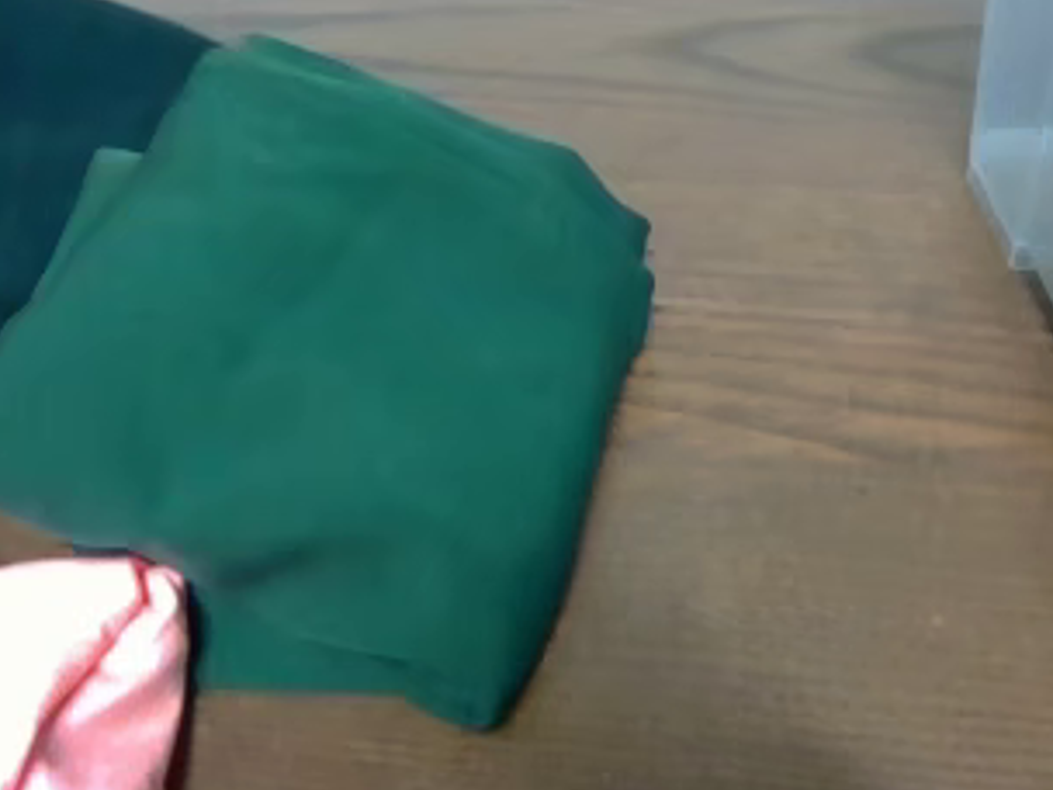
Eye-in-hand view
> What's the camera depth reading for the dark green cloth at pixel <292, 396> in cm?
About 24 cm.
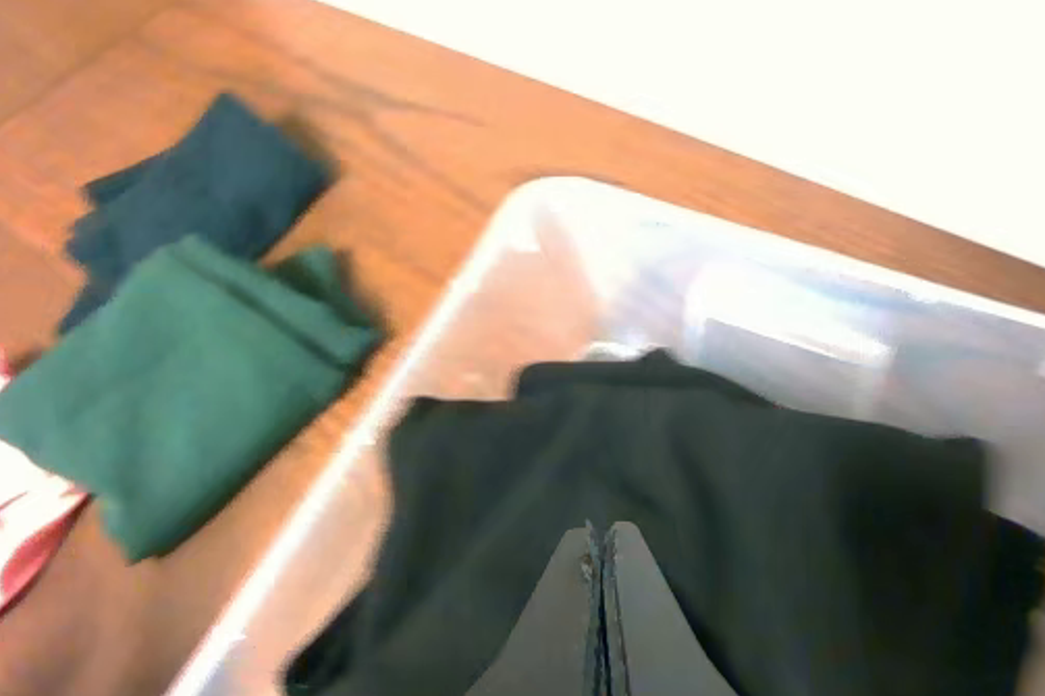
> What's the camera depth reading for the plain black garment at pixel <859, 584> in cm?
About 22 cm.
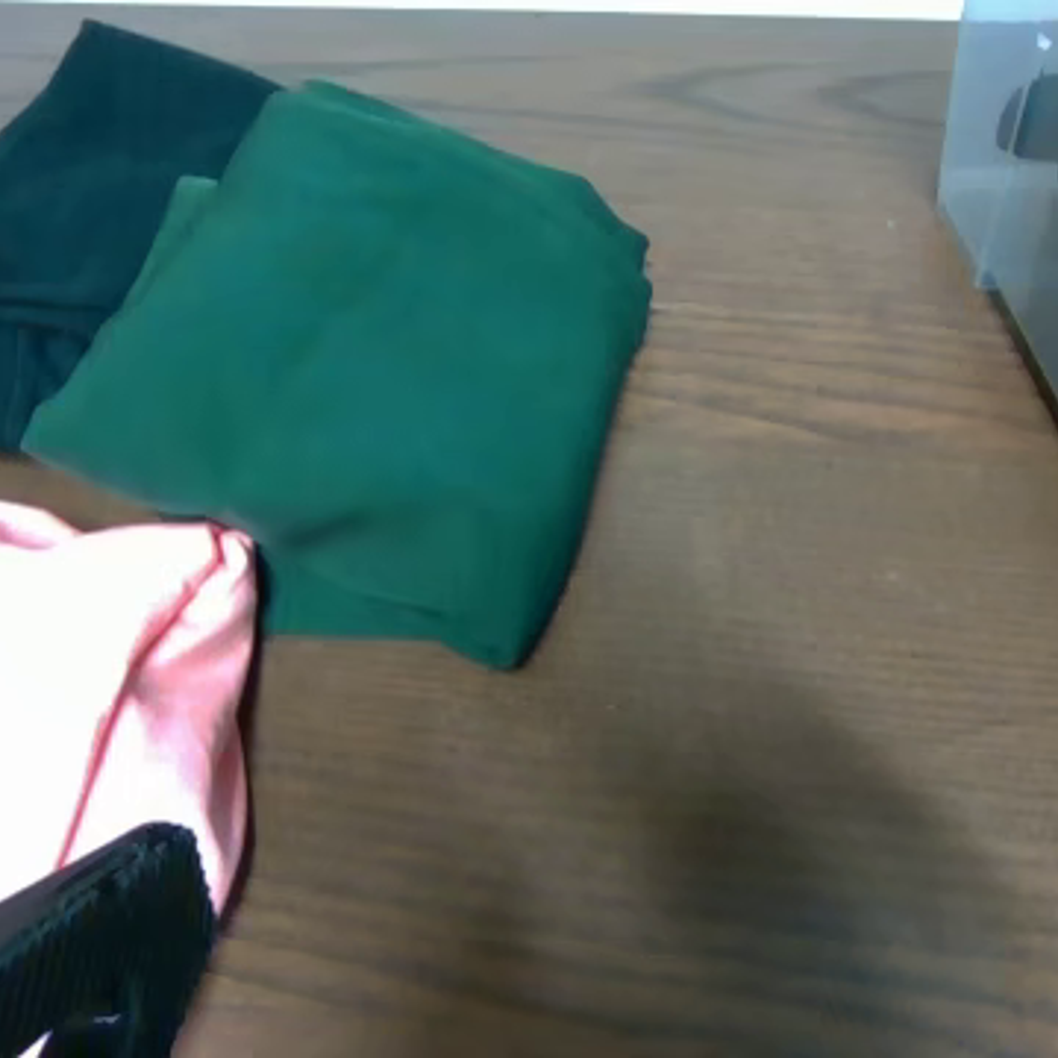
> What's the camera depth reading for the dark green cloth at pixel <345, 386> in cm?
About 24 cm.
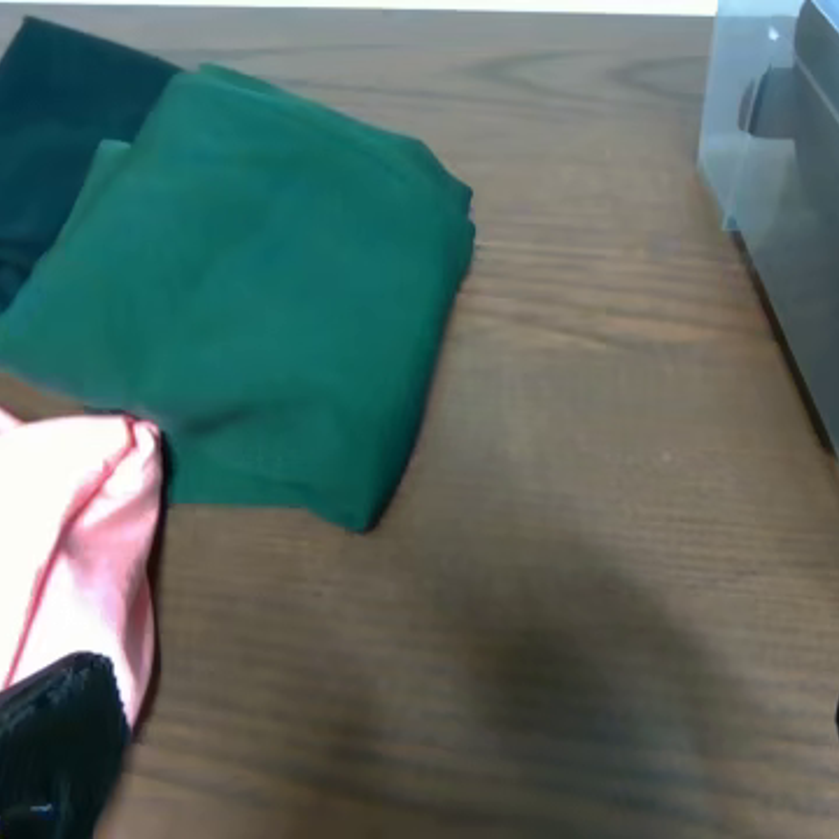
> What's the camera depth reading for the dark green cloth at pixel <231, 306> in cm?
About 24 cm.
